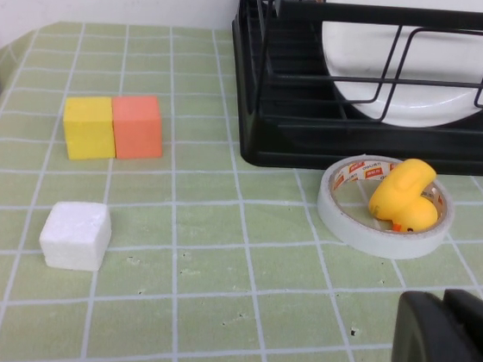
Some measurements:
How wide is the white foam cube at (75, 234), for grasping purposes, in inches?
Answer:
roughly 1.8in
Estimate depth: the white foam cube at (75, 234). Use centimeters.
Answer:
About 32.8cm.
